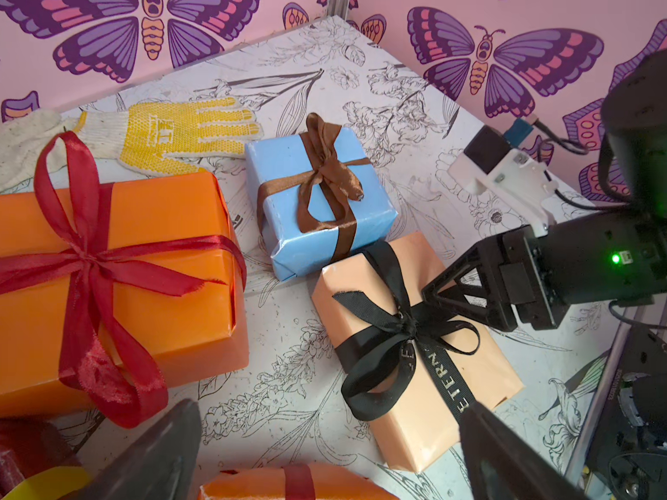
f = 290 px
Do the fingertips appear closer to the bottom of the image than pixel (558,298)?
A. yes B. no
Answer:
A. yes
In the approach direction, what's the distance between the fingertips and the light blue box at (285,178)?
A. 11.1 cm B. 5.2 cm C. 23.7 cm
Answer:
C. 23.7 cm
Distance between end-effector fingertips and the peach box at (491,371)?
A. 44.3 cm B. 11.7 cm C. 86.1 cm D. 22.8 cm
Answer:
D. 22.8 cm
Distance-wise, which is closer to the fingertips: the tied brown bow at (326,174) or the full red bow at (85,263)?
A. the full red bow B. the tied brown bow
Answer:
A. the full red bow
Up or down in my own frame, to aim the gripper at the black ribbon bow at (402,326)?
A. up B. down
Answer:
B. down
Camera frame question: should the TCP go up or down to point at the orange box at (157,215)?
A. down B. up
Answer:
B. up
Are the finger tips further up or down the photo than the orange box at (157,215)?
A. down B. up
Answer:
A. down
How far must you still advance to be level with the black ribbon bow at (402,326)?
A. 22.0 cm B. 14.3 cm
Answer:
B. 14.3 cm
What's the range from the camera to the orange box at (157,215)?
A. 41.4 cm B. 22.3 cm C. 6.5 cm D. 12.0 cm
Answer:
B. 22.3 cm
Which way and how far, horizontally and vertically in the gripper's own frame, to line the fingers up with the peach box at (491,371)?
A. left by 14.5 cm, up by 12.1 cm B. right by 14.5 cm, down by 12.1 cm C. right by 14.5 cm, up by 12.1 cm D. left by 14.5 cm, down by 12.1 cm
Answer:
B. right by 14.5 cm, down by 12.1 cm
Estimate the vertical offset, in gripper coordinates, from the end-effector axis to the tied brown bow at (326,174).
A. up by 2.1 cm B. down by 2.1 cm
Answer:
A. up by 2.1 cm
